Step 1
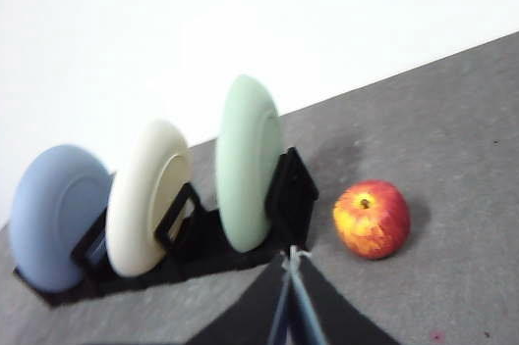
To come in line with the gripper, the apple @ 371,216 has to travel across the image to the left.
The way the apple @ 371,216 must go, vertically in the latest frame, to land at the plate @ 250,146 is up.
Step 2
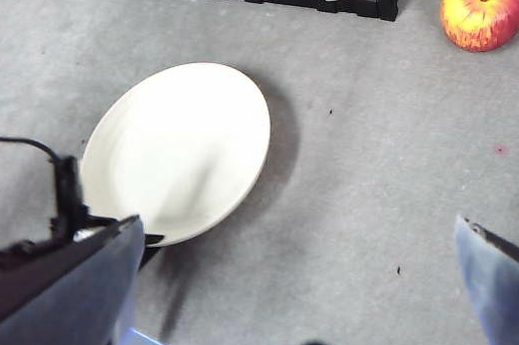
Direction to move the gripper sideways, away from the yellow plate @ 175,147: right.
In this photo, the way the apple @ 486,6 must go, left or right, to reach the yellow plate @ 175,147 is left.
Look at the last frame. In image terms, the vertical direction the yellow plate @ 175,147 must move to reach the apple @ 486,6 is up.
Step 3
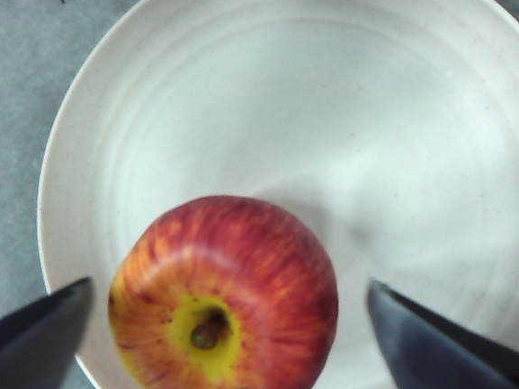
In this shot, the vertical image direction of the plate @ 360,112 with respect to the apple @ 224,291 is up.
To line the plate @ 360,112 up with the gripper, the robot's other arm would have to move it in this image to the left.
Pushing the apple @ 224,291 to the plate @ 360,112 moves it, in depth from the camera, farther
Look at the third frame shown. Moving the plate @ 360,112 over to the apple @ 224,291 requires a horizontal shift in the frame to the left.
